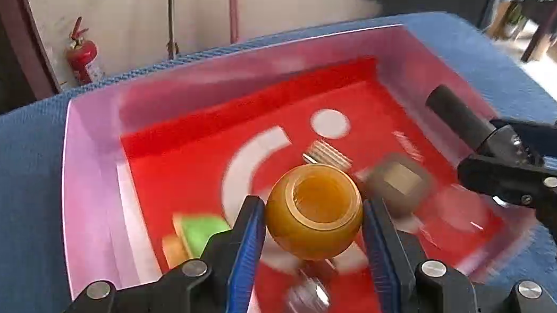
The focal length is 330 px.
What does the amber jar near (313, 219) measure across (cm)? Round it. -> 4
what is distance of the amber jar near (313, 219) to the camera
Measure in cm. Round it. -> 11
